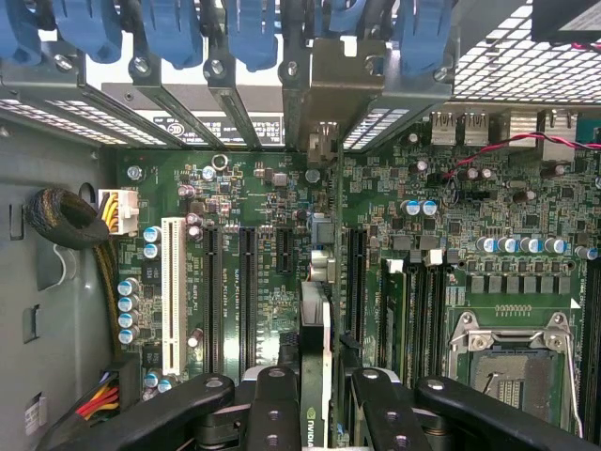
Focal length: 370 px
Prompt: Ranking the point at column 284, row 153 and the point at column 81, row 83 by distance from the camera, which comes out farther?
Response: the point at column 284, row 153

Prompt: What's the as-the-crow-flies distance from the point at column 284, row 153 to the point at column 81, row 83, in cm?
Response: 12.0 centimetres

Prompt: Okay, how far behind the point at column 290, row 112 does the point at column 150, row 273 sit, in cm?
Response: 8.2 centimetres

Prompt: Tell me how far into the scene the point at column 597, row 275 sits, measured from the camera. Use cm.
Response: 21.6 centimetres

